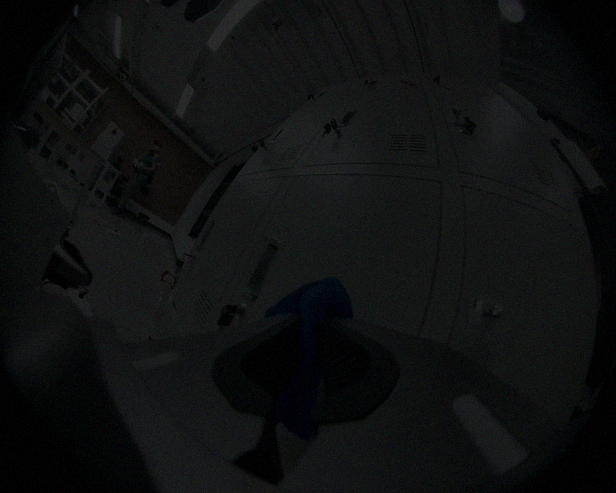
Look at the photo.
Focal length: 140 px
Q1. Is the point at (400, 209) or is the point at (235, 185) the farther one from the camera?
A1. The point at (235, 185).

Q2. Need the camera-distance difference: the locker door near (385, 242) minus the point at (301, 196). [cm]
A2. -9.7 cm.

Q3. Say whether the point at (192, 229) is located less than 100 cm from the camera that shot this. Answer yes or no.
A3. No.

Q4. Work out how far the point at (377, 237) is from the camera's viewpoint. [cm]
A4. 16.5 cm.

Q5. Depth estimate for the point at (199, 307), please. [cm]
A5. 26.7 cm.

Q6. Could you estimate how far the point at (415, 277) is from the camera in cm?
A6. 12.9 cm.

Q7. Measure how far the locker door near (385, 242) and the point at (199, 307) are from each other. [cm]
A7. 38.3 cm.

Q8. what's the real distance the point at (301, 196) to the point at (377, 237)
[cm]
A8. 15.3 cm.

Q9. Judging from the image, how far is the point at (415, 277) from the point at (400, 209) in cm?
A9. 8.7 cm.

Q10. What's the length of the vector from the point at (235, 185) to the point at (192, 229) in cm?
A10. 344.2 cm.

